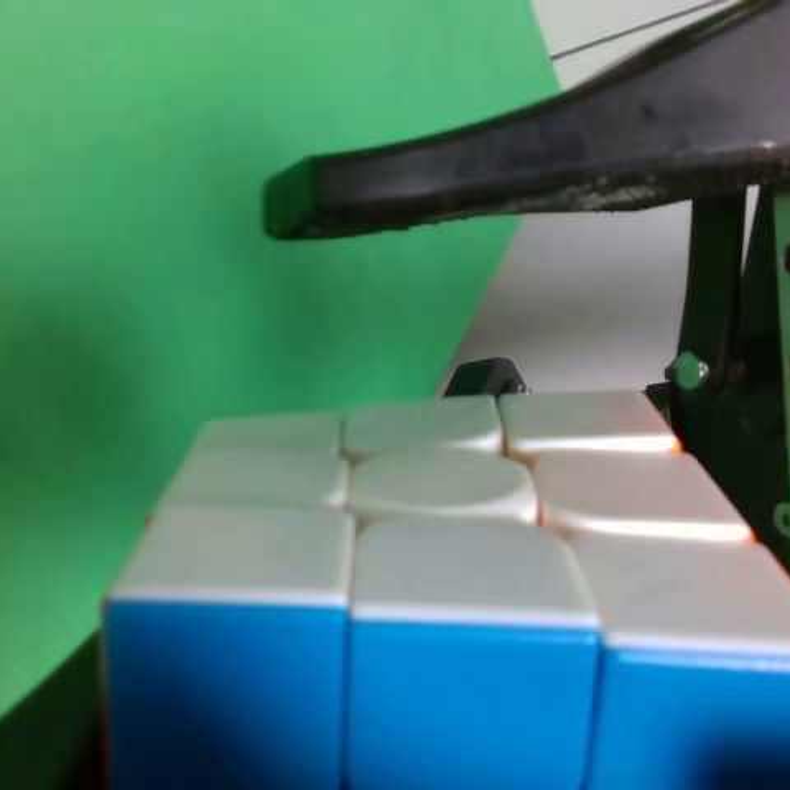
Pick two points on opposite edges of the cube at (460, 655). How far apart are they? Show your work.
Real size ≈ 1.7 cm
Opposite edges: (347, 652), (596, 660)
Size in pixels = √((596 - 347)² + (660 - 652)²) = 249 px
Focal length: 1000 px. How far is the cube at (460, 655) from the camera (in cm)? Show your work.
Distance from the camera = focal length × real size / size in pixels = 1000 × 1.7 / 249 = 6.8 cm
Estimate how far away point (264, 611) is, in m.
0.070
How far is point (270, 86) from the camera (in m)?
0.434
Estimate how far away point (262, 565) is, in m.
0.074
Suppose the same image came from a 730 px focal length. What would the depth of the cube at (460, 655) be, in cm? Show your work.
Distance from the camera = focal length × real size / size in pixels = 730 × 1.7 / 249 = 5.0 cm
